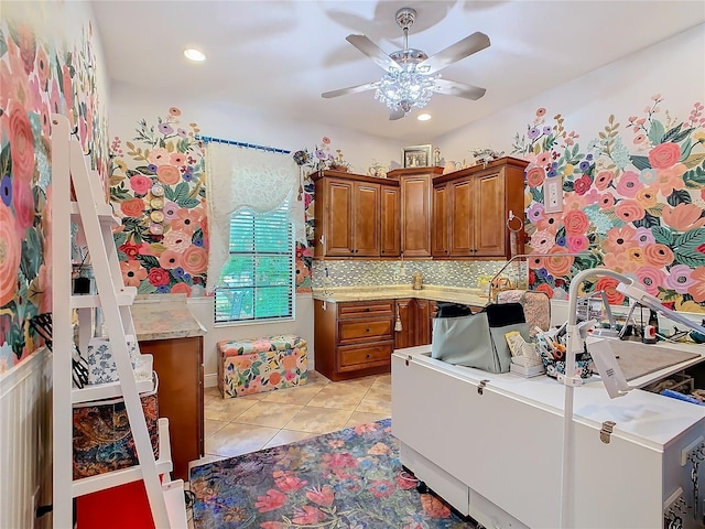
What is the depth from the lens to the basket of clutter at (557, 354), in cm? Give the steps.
Opposite edges: (540, 355), (590, 355)
Actual span parallel to the image plane ~ 25.0 cm
Apparent span = 590 - 540 = 50 px
Focal length ~ 360 px
Depth = focal length * actual span / apparent span = 360 * 25.0 / 50 = 180.0 cm
